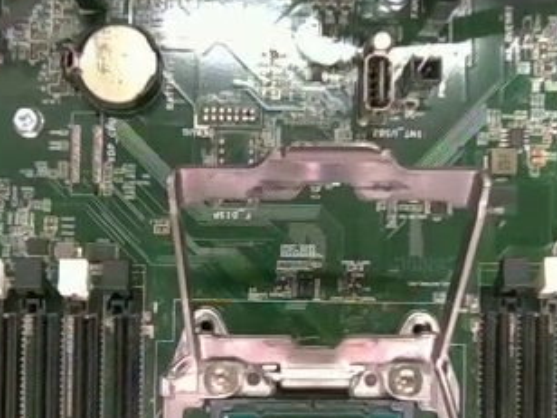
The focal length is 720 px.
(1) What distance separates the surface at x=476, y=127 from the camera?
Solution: Around 7.5 in
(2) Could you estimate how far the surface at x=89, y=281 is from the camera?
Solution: Around 6.7 in
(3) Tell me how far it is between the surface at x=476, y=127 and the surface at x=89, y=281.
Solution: Around 4.2 in
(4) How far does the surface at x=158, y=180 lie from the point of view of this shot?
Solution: Around 7.4 in
